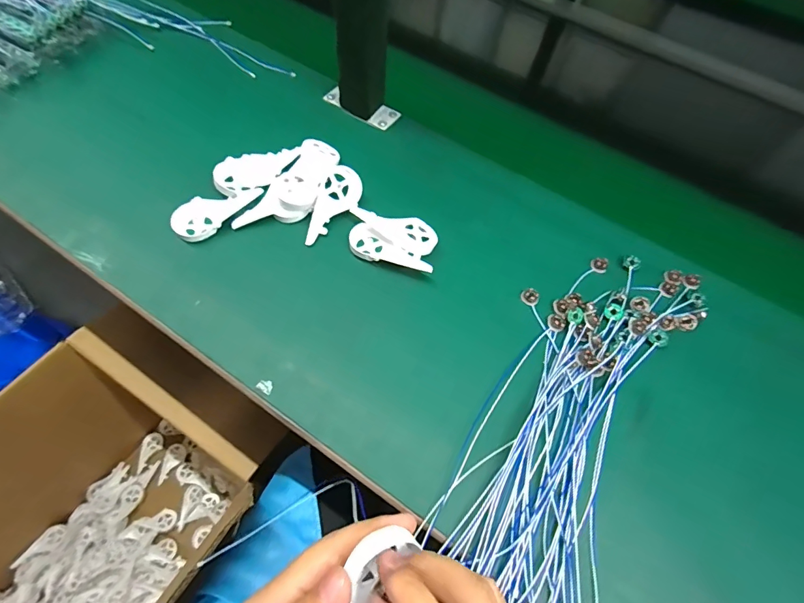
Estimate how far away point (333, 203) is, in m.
0.448
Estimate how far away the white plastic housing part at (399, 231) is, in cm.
44.9
